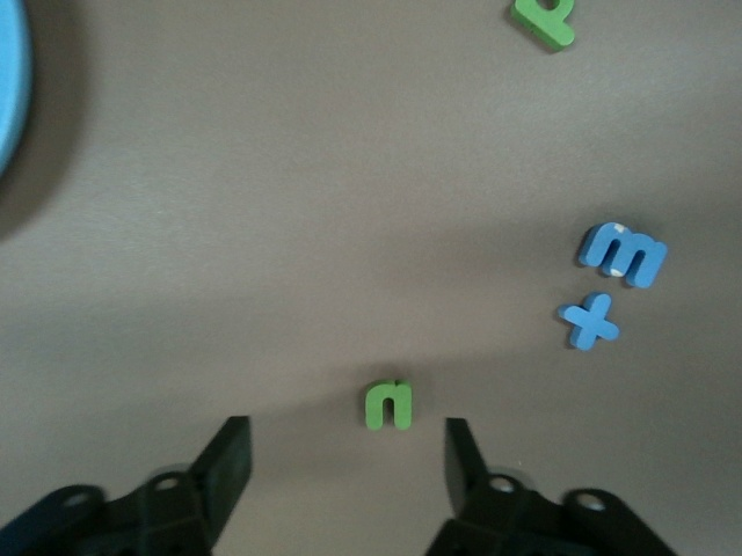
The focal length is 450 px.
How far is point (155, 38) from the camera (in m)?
0.209
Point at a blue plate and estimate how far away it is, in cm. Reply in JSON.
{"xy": [19, 103], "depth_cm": 18.8}
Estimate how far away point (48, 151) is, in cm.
21.5
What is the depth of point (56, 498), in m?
0.102
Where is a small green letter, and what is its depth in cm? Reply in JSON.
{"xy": [398, 390], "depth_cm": 22.7}
